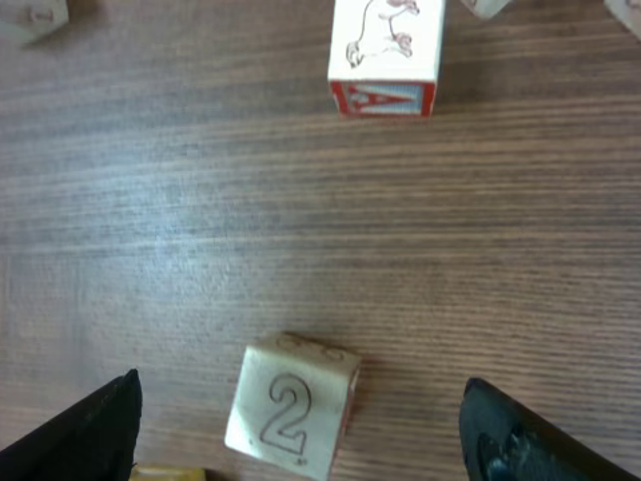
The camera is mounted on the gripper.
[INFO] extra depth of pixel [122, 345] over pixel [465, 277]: 2.2 centimeters.
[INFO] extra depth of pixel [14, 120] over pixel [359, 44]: 5.8 centimeters.
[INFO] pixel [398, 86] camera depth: 12.0 centimeters.
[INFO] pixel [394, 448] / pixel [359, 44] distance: 12.2 centimeters.
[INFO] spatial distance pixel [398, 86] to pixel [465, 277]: 6.2 centimeters.
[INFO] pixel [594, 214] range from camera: 13.3 centimeters.
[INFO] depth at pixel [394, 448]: 13.9 centimeters.
